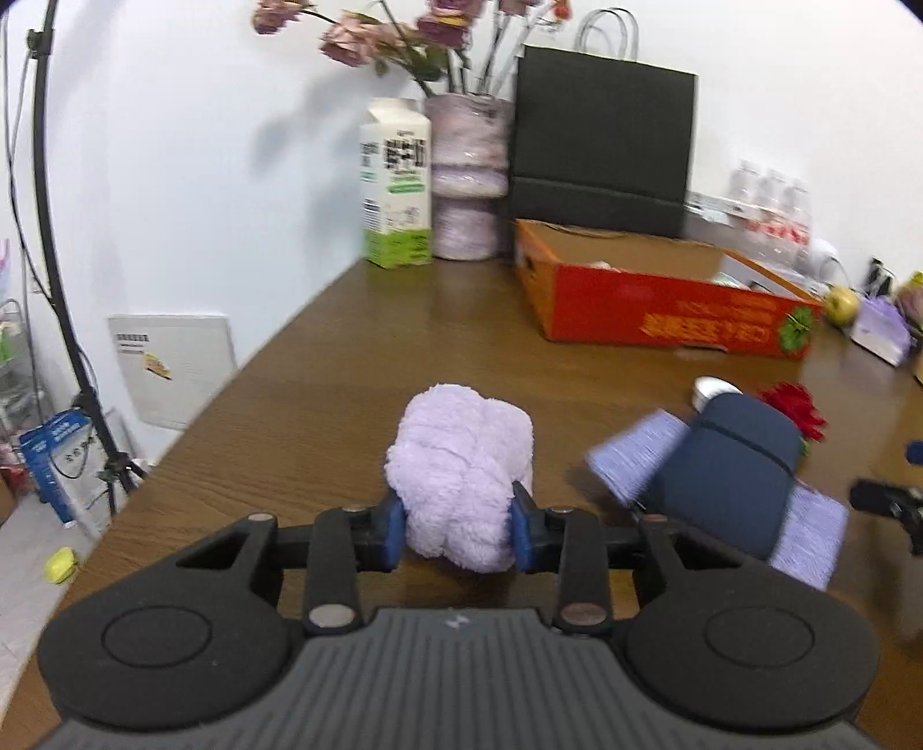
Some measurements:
Which side of the image centre is crowded by the lilac cloth at x=635, y=456, left or right?
right
If the lilac cloth at x=635, y=456 were shoved to the right across the picture, would it head toward the edge or the middle?
the edge
